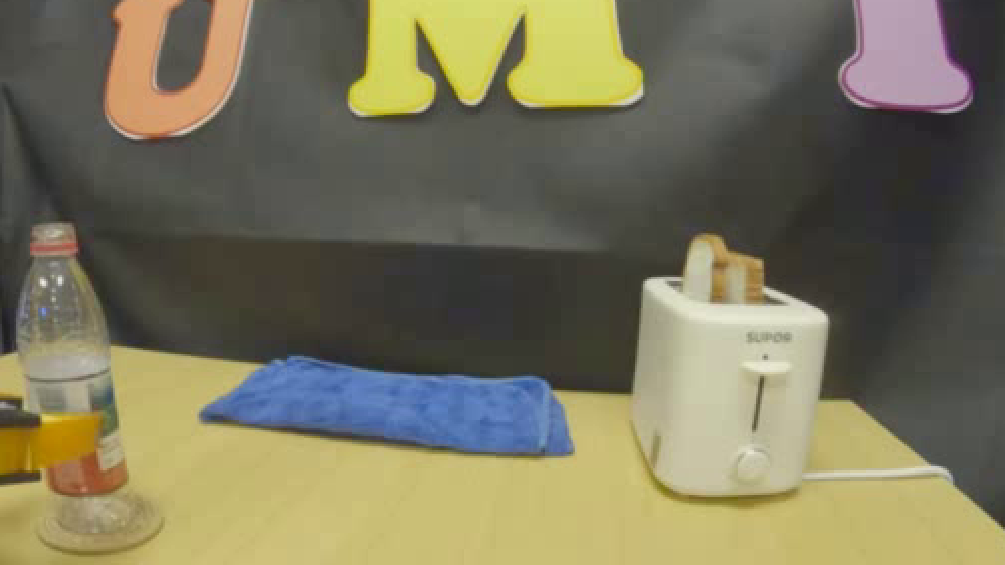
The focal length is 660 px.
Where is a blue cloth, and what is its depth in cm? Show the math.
Location: (473, 415)
Opposite edges: (229, 392), (564, 419)
Size in the image = sqrt((564 - 229)^2 + (419 - 392)^2) = 336 px
Actual size: about 35.4 cm
Distance = focal length * actual size / size in the image = 660 * 35.4 / 336 = 69.5 cm
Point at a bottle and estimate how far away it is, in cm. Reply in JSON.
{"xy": [99, 519], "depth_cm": 40.1}
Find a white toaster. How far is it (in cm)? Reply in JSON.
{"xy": [732, 354], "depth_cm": 43.2}
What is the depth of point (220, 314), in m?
0.957
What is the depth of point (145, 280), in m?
1.009
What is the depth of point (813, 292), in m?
0.615
